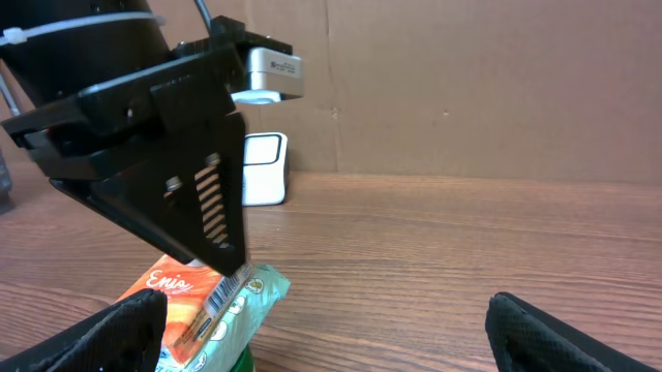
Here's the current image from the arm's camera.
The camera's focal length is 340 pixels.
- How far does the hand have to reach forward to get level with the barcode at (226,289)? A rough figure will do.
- 8 centimetres
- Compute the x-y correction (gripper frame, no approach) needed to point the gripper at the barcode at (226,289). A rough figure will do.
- Left: 6 centimetres, down: 7 centimetres
